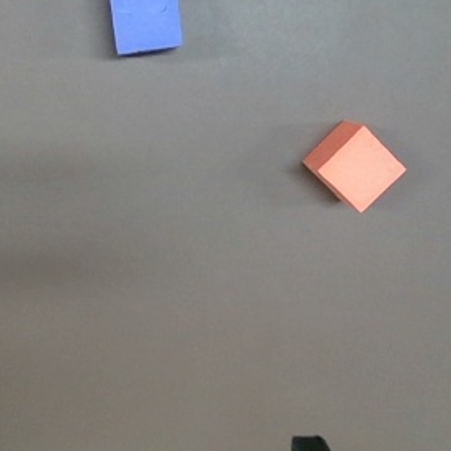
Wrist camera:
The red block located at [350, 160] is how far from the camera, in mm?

588 millimeters

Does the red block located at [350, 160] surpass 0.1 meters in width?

no

